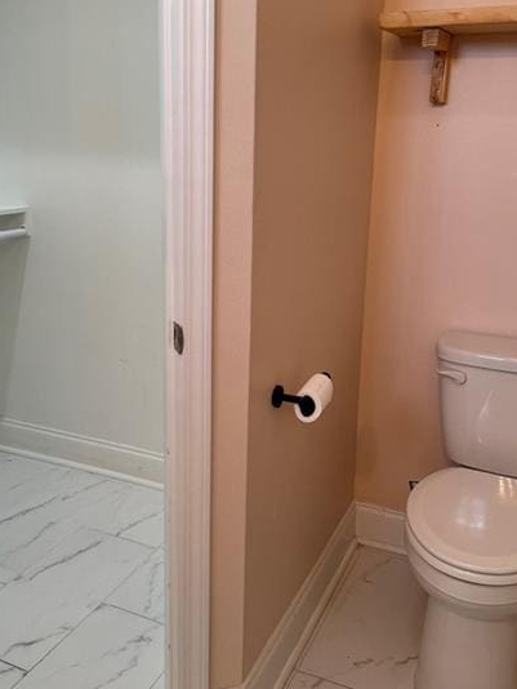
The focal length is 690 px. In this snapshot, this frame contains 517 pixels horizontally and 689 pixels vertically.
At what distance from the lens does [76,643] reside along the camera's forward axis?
6.03ft

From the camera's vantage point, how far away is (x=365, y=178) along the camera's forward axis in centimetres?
191

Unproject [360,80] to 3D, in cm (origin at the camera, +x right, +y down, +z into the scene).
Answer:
(26, -66, 172)

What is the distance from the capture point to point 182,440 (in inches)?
52.4

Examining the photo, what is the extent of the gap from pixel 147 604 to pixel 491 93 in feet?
5.54

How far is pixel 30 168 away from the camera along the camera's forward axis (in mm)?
2458

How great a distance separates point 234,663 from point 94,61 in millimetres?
1857

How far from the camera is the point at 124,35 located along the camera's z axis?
2198 millimetres

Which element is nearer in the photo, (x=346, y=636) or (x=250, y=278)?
(x=250, y=278)

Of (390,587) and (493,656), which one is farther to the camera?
(390,587)

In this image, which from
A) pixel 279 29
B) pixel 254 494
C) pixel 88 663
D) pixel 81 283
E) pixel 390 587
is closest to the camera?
pixel 279 29

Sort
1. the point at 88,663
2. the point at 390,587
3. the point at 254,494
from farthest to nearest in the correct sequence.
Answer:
the point at 390,587 → the point at 88,663 → the point at 254,494

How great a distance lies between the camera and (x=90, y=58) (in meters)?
2.26

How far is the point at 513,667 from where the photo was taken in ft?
5.43

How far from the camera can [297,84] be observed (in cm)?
133

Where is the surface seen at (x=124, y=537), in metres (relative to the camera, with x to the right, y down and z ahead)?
(-0.44, 0.63, 2.30)

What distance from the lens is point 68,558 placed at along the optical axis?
2.18 metres

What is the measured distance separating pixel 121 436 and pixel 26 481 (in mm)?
391

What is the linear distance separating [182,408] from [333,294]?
61 cm

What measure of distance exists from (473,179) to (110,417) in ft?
5.07

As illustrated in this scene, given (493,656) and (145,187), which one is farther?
(145,187)

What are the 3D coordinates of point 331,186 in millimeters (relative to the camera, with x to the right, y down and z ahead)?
(174, -375, 1625)

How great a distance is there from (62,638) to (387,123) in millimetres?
1650
